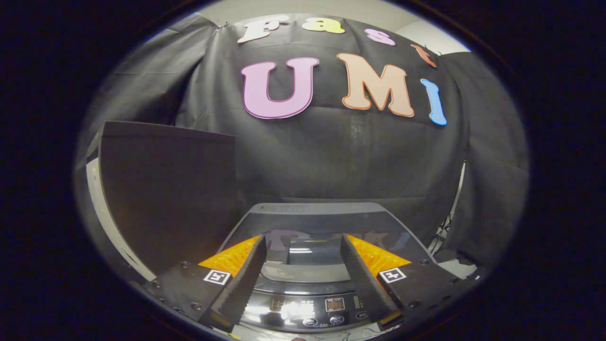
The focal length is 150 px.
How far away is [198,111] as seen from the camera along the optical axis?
0.478 meters

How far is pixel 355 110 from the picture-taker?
1.583 feet

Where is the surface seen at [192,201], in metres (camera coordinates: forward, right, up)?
(0.198, -0.184, -0.045)

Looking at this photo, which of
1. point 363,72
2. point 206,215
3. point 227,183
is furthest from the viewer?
point 363,72

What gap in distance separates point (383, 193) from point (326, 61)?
2.115ft

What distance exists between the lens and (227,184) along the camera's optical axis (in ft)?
1.052

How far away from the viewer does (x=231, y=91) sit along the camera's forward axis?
472 millimetres

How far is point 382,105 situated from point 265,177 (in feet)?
1.757

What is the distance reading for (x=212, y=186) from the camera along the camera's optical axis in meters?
0.263

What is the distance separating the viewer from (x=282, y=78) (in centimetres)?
46.2

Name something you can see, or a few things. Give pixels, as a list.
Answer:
- washing machine [312, 265]
- button panel [326, 308]

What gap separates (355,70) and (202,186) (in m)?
0.663

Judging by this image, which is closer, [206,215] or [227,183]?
[206,215]

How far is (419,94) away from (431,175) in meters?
0.444

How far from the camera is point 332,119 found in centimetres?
48.7

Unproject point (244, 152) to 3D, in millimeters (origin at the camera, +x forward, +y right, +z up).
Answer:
(509, -221, 97)

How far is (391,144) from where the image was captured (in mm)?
508

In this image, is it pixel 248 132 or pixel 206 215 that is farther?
pixel 248 132
